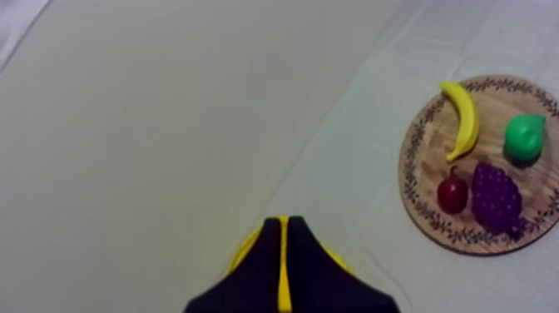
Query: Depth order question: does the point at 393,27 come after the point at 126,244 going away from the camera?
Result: yes
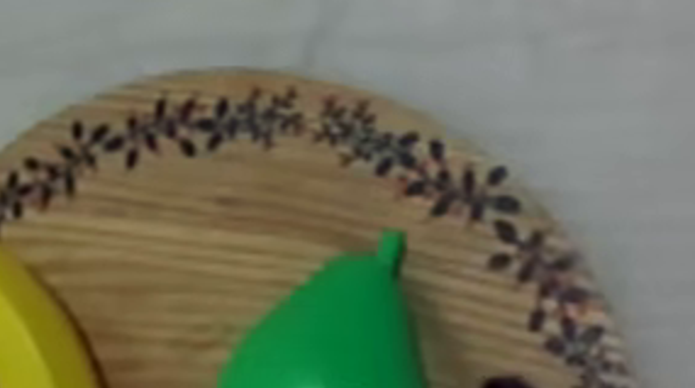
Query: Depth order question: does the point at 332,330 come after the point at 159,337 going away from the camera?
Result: no
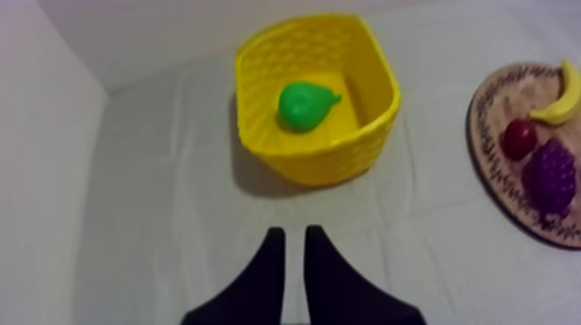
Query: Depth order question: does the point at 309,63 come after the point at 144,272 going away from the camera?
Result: yes
